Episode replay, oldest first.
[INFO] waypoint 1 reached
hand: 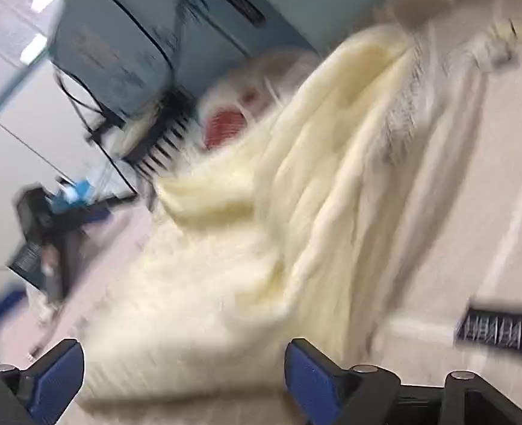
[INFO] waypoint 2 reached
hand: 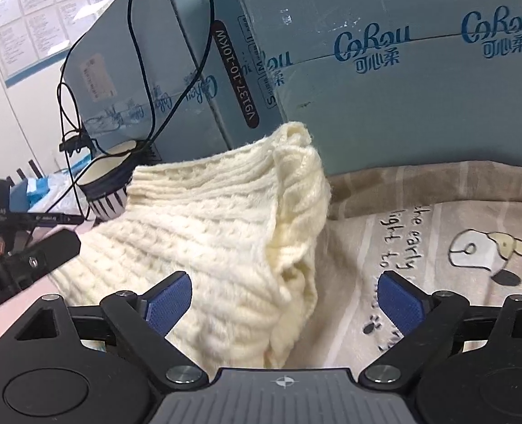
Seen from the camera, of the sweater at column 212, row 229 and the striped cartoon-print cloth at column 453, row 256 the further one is the sweater.
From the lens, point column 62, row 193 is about 63.2 centimetres away.
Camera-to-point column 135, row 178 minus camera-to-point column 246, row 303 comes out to 19.1 centimetres.
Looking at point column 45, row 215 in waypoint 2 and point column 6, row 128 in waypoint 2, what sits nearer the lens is point column 45, row 215 in waypoint 2.
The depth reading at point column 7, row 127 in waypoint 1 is 190.7 centimetres.
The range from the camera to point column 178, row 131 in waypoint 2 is 38.1 centimetres.
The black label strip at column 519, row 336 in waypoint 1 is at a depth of 13.5 centimetres.
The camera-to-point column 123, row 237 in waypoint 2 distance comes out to 28.1 centimetres.
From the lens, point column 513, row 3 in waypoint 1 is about 23.0 centimetres away.
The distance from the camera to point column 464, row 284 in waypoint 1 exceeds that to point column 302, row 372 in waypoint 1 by 5.7 centimetres.
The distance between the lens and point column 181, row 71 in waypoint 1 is 54.1 centimetres.
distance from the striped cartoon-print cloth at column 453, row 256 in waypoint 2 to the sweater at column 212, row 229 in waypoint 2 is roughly 16.2 centimetres
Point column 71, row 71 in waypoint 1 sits 74.9 centimetres from the camera.
